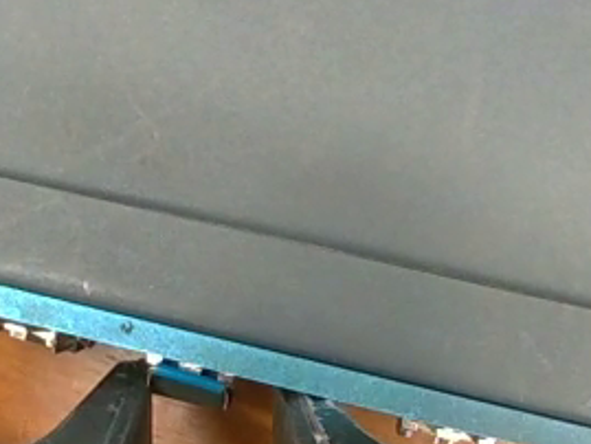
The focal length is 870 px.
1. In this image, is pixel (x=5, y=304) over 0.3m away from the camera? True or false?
false
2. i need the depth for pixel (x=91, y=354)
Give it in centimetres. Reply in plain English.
From where the picture was taken, pixel (x=91, y=354) is about 16.6cm away.
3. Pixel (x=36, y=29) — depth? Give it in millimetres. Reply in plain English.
Pixel (x=36, y=29) is at a depth of 123mm.
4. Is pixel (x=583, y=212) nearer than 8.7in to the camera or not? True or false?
true
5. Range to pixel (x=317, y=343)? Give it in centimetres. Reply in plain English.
Pixel (x=317, y=343) sits 12.0cm from the camera.
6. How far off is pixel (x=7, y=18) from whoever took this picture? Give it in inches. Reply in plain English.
Pixel (x=7, y=18) is at a depth of 4.8in.
